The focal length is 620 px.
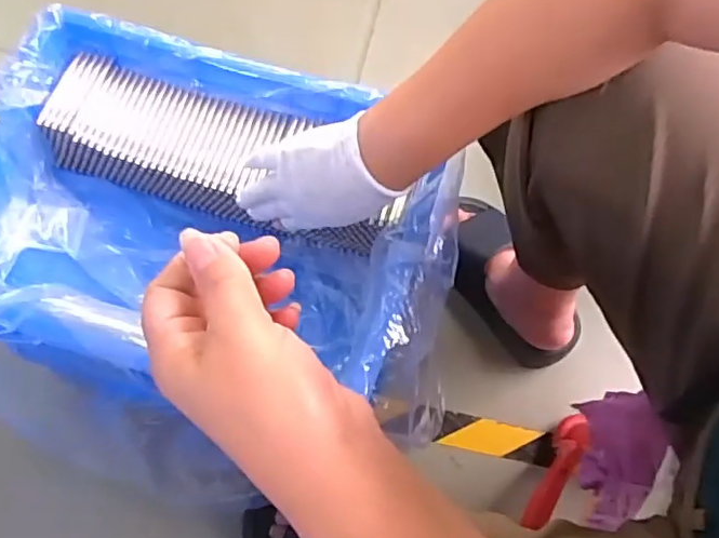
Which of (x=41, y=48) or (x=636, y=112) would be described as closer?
(x=636, y=112)

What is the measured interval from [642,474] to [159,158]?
20.29 inches

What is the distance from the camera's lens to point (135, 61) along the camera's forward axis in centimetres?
61.2

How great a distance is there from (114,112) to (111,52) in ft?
0.187

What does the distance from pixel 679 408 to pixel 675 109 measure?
0.199 m

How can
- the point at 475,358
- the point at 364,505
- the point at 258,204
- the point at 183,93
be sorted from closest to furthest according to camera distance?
the point at 364,505
the point at 258,204
the point at 183,93
the point at 475,358

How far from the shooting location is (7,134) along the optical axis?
0.558 meters

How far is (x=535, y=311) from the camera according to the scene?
2.355 feet

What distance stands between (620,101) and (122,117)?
449 millimetres

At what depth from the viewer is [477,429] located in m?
0.760

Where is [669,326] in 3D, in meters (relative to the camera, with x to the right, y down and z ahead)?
(0.214, 0.040, 0.430)

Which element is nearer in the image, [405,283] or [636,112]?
[636,112]

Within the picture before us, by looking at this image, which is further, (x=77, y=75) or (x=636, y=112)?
(x=77, y=75)

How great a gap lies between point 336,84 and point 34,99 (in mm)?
275

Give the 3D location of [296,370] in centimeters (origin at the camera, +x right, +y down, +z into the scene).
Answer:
(-2.4, 3.9, 23.5)

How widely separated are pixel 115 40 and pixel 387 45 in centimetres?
50.3

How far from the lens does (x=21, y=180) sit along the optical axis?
591 millimetres

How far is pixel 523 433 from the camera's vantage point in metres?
0.758

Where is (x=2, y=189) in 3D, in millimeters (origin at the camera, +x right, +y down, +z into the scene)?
(-330, -73, 573)

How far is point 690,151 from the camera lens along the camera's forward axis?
39.3cm

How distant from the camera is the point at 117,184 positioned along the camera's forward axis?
2.103ft

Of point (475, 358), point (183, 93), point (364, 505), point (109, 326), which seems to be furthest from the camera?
point (475, 358)

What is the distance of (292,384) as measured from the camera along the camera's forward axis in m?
0.231
